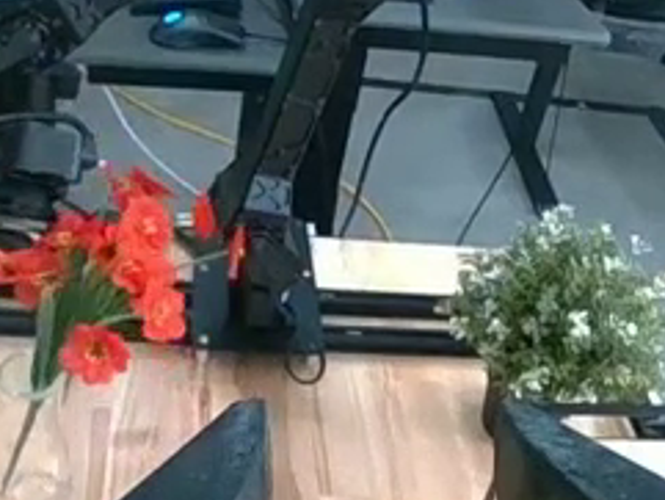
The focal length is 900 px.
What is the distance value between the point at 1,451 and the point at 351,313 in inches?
14.23

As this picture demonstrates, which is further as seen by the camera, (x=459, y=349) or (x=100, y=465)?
(x=459, y=349)

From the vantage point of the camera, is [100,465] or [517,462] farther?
[100,465]

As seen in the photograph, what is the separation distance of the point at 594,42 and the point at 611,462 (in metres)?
1.269

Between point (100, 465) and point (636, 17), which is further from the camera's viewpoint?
point (636, 17)

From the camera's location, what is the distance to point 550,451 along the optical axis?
0.291 ft

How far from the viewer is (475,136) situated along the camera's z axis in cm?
298.6

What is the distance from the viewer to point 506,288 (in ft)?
2.363

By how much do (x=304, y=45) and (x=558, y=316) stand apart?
0.290m

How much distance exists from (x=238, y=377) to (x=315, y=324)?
89 millimetres

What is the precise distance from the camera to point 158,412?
30.58 inches

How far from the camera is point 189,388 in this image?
80.7 cm

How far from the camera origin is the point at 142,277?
53.5 cm

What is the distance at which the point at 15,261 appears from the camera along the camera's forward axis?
536 millimetres

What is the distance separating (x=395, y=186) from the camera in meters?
2.661

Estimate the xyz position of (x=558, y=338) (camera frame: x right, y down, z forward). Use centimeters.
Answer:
(17.4, 6.9, 69.1)

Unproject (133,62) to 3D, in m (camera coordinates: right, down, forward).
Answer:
(-0.256, -0.241, 1.152)

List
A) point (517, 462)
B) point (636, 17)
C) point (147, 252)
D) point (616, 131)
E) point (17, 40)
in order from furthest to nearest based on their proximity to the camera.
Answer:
point (636, 17)
point (616, 131)
point (17, 40)
point (147, 252)
point (517, 462)

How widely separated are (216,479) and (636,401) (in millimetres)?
667

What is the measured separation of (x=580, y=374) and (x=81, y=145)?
409 mm

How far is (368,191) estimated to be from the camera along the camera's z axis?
2.623 m

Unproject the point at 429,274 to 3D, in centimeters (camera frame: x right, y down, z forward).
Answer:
(10.5, 2.8, 97.8)

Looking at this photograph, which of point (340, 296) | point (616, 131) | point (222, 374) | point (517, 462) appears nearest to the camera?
point (517, 462)
